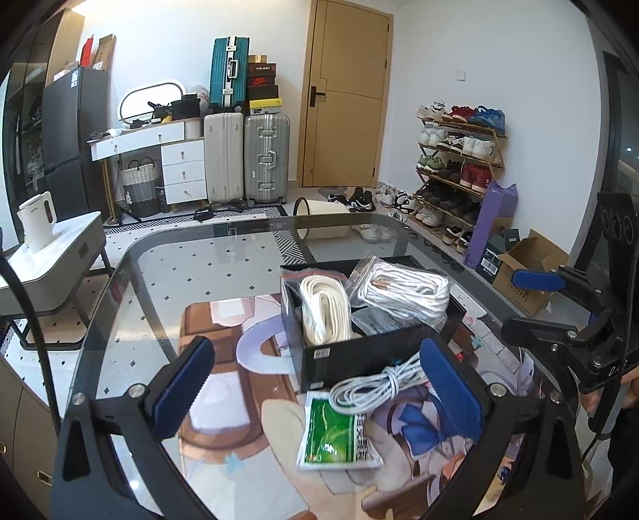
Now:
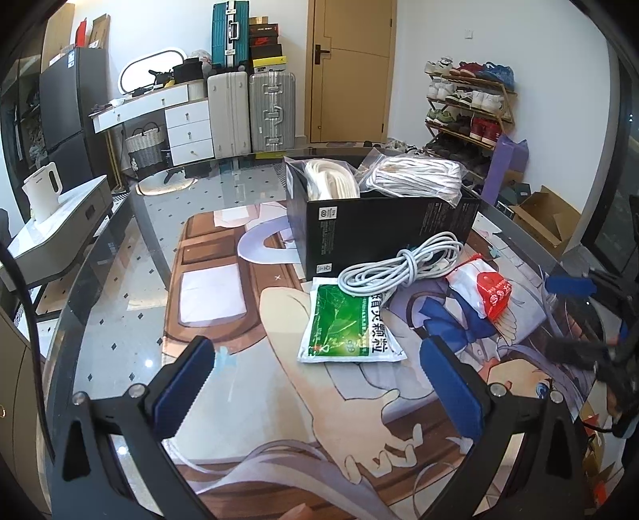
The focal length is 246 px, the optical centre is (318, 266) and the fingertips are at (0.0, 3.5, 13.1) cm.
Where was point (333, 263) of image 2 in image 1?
[325, 380]
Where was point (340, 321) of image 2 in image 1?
[330, 434]
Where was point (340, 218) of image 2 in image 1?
[332, 354]
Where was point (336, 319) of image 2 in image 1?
[327, 432]
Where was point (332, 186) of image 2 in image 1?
[325, 308]
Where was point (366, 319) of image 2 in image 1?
[352, 435]
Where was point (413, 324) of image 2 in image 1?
[392, 430]
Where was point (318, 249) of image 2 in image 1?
[312, 374]
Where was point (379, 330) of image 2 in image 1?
[362, 444]
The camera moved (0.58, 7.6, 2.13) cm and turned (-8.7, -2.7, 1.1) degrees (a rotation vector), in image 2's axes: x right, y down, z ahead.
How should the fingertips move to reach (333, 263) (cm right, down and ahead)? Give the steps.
In image 1: (325, 380)
Lens distortion: too large to triangulate
Depth ≈ 20.2 cm
Right of the camera = (x − centre x) × depth / focal length = (333 − 318) × 20.2 / 246 = 1.2 cm
Down from the camera = (y − centre y) × depth / focal length = (263 − 266) × 20.2 / 246 = -0.2 cm
From the fingertips = (right, down, depth) − fingertips = (1.2, -0.2, 20.2) − (0.0, 3.5, 13.1) = (1.2, -3.7, 7.1) cm
Between the fingers? no
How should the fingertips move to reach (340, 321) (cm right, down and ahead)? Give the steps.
In image 1: (330, 434)
Lens distortion: too large to triangulate
Depth ≈ 16.6 cm
Right of the camera = (x − centre x) × depth / focal length = (340 − 318) × 16.6 / 246 = 1.5 cm
Down from the camera = (y − centre y) × depth / focal length = (321 − 266) × 16.6 / 246 = 3.7 cm
From the fingertips = (right, down, depth) − fingertips = (1.5, 3.7, 16.6) − (0.0, 3.5, 13.1) = (1.5, 0.2, 3.5) cm
Between the fingers? no
